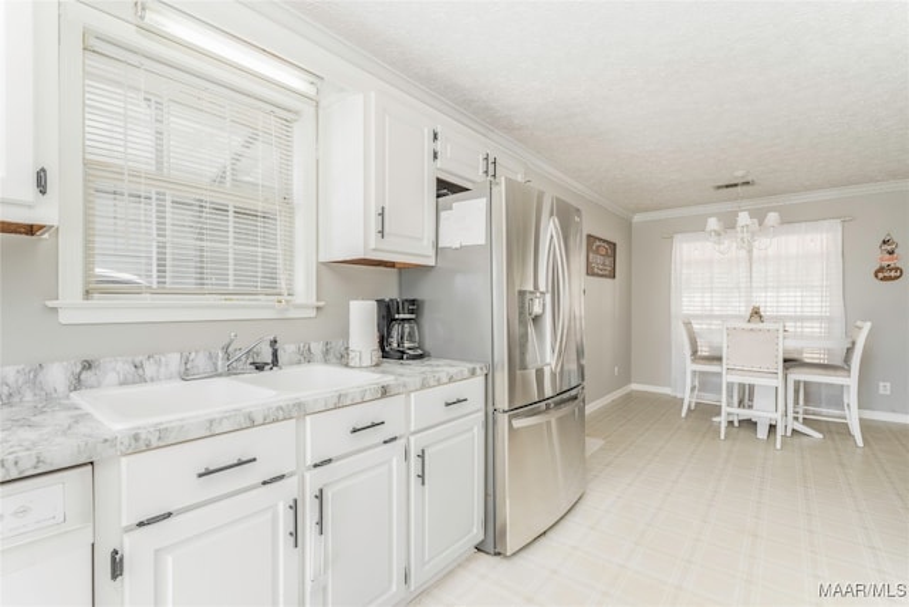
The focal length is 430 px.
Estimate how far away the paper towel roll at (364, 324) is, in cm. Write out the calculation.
Edges: (364, 299), (364, 350)
Real size ≈ 24.1 cm
Size in pixels = 350 − 299 = 51 px
Depth = focal length × real size ÷ size in pixels = 430 × 24.1 ÷ 51 = 203.2 cm
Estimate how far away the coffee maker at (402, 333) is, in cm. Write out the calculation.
Edges: (401, 298), (401, 360)
Real size ≈ 33.2 cm
Size in pixels = 360 − 298 = 62 px
Depth = focal length × real size ÷ size in pixels = 430 × 33.2 ÷ 62 = 230.3 cm
